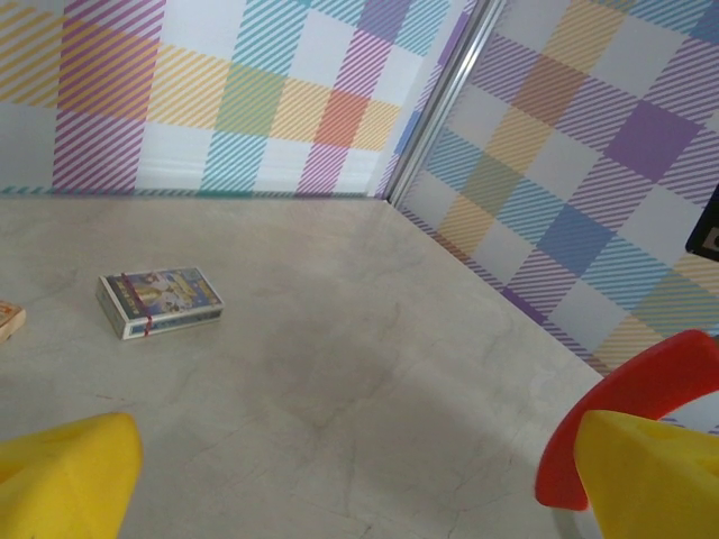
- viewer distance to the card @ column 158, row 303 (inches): 14
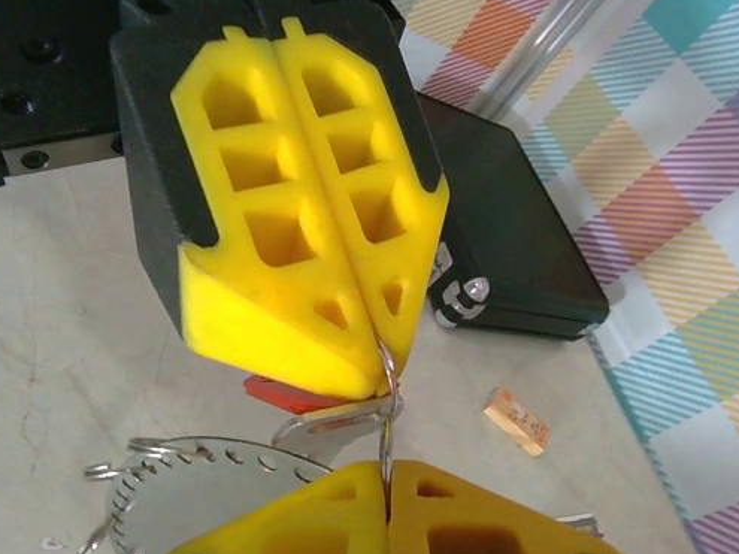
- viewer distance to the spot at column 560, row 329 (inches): 24
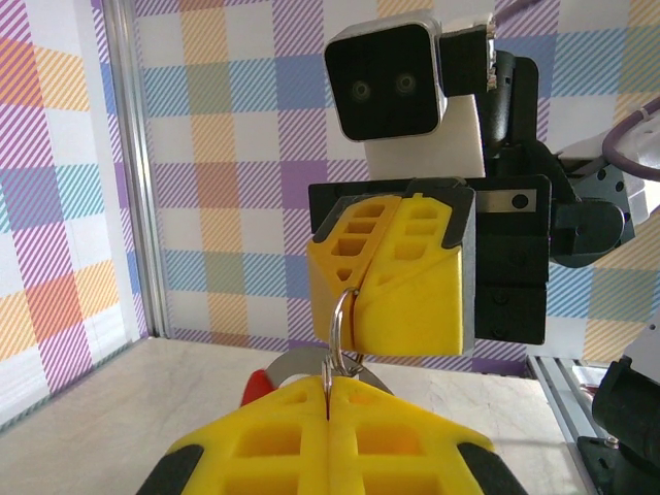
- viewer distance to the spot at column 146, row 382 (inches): 26
